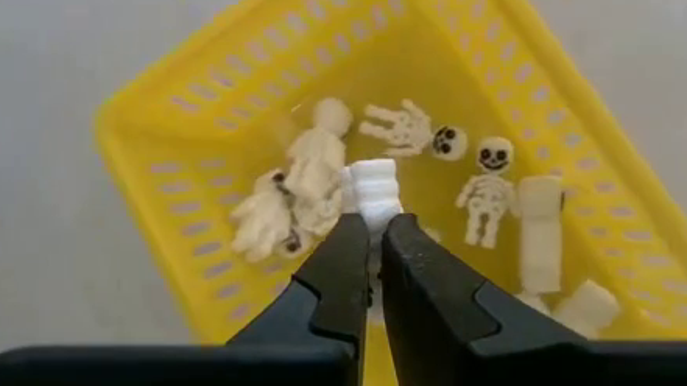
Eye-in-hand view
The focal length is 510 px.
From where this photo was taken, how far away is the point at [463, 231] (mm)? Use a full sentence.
The depth of the point at [463, 231] is 167 mm.
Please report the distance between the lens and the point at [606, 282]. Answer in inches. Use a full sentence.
Measured from the camera, the point at [606, 282] is 6.1 in away.
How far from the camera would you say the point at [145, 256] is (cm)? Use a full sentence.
The z-distance from the camera to the point at [145, 256] is 20.1 cm.
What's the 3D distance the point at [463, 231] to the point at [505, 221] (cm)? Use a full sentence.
The estimated distance from the point at [505, 221] to the point at [463, 231] is 1.3 cm.
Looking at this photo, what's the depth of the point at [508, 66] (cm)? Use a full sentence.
The distance from the camera to the point at [508, 66] is 13.6 cm.
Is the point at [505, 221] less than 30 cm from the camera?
Yes.
